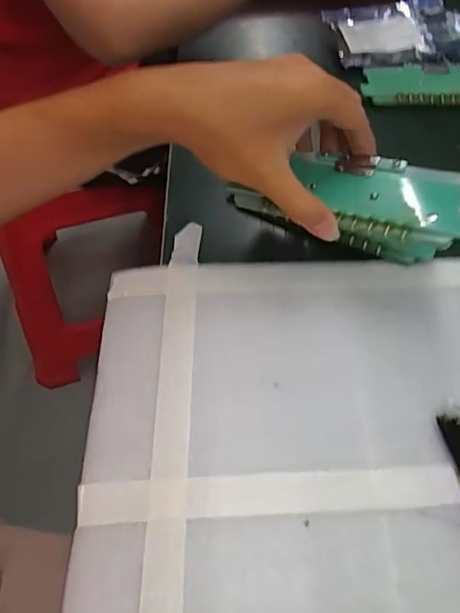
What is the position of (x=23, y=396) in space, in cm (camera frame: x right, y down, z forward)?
(-42.9, 18.3, 115.4)

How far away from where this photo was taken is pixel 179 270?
1.155ft

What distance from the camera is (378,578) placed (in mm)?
255

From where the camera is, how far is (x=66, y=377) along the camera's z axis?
44.72 inches

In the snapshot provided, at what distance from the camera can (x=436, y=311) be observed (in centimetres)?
33.4

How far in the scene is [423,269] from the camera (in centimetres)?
35.1

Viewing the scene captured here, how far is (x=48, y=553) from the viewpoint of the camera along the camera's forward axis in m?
0.387

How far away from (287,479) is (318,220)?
5.54 inches

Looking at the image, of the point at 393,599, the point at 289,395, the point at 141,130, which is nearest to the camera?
the point at 393,599

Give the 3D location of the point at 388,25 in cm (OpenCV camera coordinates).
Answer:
(17.0, -30.1, 52.2)

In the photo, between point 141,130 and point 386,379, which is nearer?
point 141,130

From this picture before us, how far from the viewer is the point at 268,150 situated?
27.5 cm

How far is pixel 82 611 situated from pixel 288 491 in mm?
108

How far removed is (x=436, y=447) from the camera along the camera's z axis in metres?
0.286

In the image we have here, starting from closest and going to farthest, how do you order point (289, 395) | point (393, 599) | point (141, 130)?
1. point (393, 599)
2. point (141, 130)
3. point (289, 395)

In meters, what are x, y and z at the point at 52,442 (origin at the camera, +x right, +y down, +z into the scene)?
(-0.355, 0.267, 1.118)

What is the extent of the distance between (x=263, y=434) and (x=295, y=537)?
2.06 inches

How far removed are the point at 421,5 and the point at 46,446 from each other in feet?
3.345

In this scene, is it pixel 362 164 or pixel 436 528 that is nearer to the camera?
pixel 436 528

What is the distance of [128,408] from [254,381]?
0.073 metres

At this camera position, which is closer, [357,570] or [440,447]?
[357,570]

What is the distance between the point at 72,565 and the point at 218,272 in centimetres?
18.0

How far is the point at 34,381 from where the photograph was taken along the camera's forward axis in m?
1.159
